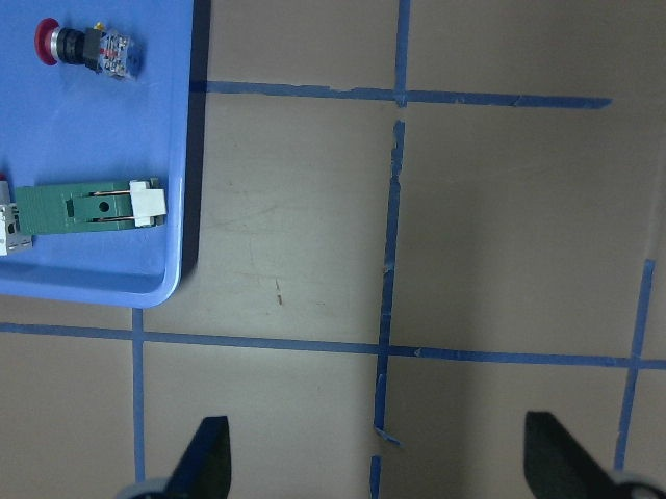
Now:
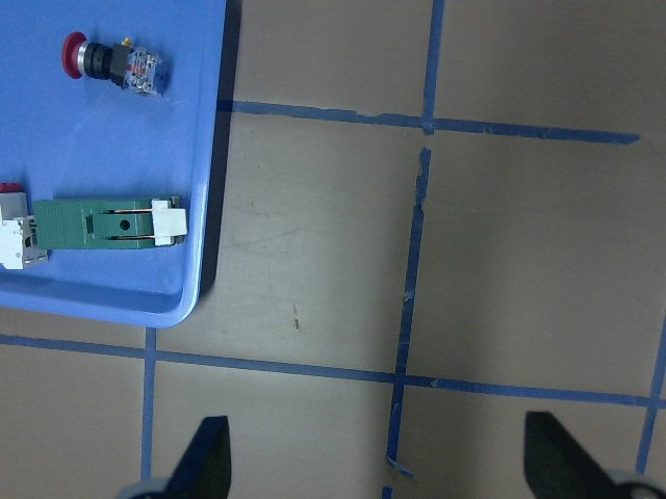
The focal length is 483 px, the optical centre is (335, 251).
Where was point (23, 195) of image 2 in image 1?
[5, 183]
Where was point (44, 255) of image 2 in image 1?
[28, 241]
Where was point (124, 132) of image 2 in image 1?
[101, 116]
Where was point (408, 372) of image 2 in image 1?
[391, 343]
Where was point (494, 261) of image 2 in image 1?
[472, 230]
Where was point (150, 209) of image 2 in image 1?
[128, 190]
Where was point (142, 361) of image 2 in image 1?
[129, 342]
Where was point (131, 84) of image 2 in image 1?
[104, 68]
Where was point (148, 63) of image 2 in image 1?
[120, 46]
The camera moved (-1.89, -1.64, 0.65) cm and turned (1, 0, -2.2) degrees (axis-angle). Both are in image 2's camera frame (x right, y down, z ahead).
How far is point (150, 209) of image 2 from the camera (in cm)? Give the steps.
Match in image 1: (128, 190)
Lens distortion: small
Without the rotation = (128, 190) rotated by (-1, 0, 2.2) degrees = (131, 191)
Shift in x = 131 - 150 = -19 px
Pixels from centre = 131 - 335 = -204 px
Depth = (focal length * move right - pixels from centre * move ahead) / shift = (483 * (-1.89) - (-204) * 0.65) / (-19) = (-912.87 - (-132.6)) / (-19) = -780.27 / (-19) = 41.1 cm
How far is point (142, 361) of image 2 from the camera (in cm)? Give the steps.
Match in image 1: (129, 342)
Lens distortion: small
Without the rotation = (129, 342) rotated by (-1, 0, 2.2) degrees = (125, 343)
Shift in y = 343 - 361 = -18 px
Pixels from centre = 343 - 251 = 92 px
Depth = (focal length * move down - pixels from centre * move ahead) / shift = (483 * (-1.64) - 92 * 0.65) / (-18) = (-792.12 - 59.8) / (-18) = -851.92 / (-18) = 47.3 cm
